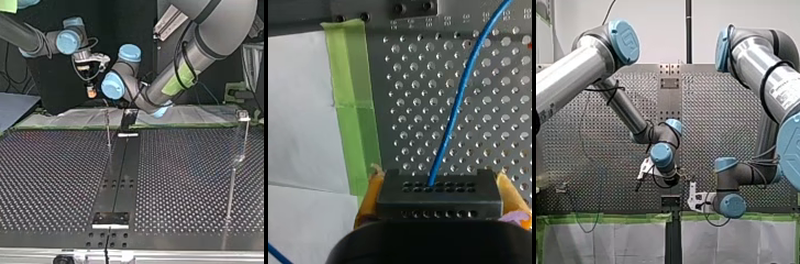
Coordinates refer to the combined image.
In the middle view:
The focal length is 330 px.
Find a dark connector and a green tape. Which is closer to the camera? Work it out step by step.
Dark connector: at (438, 190), depth ~ 11.4 cm
Green tape: at (355, 110), depth ~ 40.2 cm
Compare the depths: 11.4 < 40.2
Closer: dark connector
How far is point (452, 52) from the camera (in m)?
0.353
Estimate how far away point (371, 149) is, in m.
0.412
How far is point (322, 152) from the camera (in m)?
0.432
